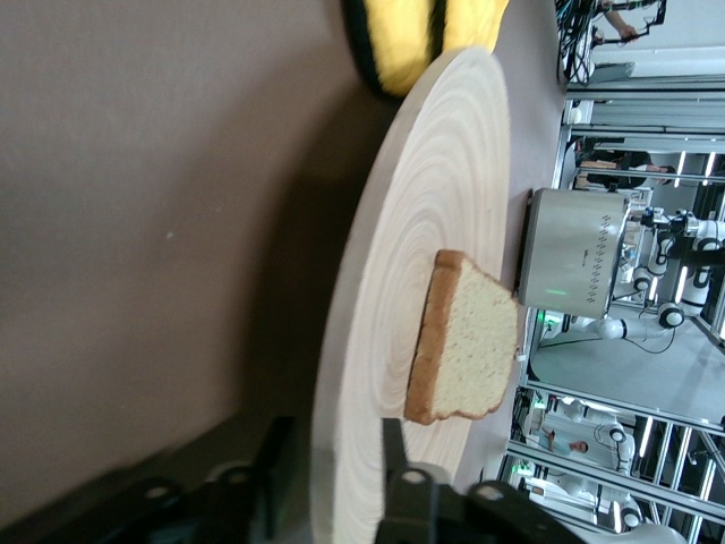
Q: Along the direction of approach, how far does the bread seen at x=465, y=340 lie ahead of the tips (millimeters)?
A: I'd say 143 mm.
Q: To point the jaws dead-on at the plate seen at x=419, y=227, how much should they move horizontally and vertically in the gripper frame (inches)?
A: Move the gripper 1.6 in right and 3.2 in up.
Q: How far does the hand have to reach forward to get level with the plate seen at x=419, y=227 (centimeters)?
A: 9.0 cm or so.
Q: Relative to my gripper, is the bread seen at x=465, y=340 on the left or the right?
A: Pretty sure it's right.
